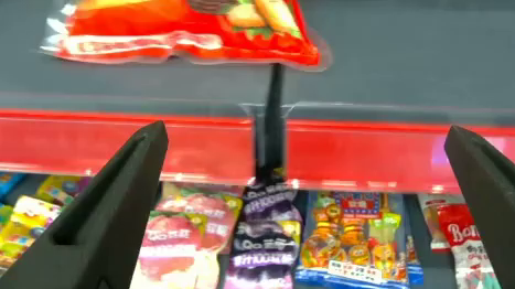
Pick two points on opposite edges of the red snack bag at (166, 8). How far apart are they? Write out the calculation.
Physical size ≈ 15.2 cm
Opposite edges: (57, 8), (300, 8)
Size in pixels = 300 − 57 = 243 px
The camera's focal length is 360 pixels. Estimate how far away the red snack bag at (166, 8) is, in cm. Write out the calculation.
Distance = focal length × physical size ÷ size in pixels = 360 × 15.2 ÷ 243 = 22.5 cm
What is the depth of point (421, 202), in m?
0.516
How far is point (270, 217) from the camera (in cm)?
49.7
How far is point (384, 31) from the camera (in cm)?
22.6
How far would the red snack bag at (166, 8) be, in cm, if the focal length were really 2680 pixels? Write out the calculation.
Distance = focal length × physical size ÷ size in pixels = 2680 × 15.2 ÷ 243 = 167.6 cm
